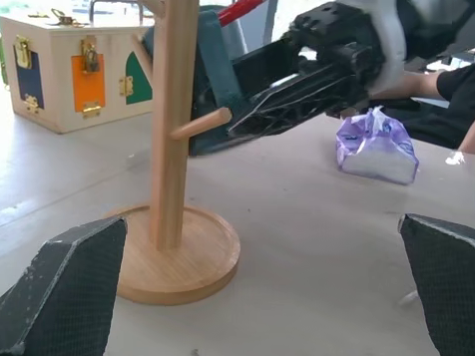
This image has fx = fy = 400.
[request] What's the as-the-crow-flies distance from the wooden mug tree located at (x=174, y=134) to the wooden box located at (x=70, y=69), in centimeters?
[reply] 30.5 cm
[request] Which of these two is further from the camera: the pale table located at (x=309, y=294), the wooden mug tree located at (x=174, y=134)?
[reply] The pale table
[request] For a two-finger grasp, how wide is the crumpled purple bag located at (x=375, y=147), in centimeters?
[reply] 10.2 cm
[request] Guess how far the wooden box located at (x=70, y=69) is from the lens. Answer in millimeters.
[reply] 477 mm
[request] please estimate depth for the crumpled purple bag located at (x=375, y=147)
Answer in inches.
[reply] 18.8 in
